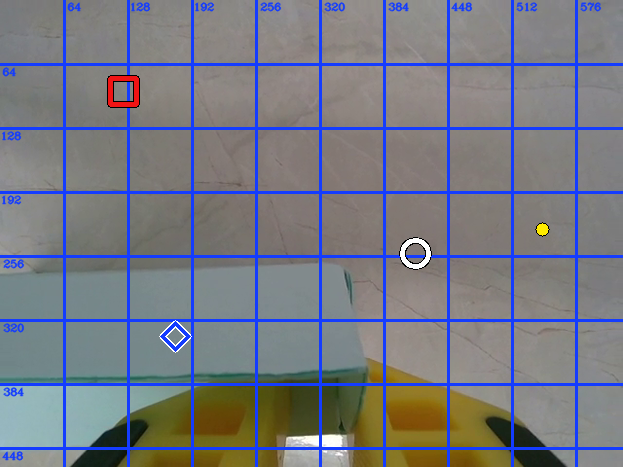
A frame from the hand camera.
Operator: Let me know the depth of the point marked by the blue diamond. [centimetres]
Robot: About 8 cm from the camera.
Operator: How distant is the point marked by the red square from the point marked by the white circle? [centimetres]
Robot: That's roughly 17 cm.
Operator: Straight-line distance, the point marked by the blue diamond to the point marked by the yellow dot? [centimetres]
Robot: Best guess: 19 cm.
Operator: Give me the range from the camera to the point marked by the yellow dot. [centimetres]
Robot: The camera is 20 cm from the point marked by the yellow dot.
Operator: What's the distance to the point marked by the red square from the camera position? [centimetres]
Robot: 20 cm.
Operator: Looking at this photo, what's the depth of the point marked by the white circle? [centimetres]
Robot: The camera is 20 cm from the point marked by the white circle.
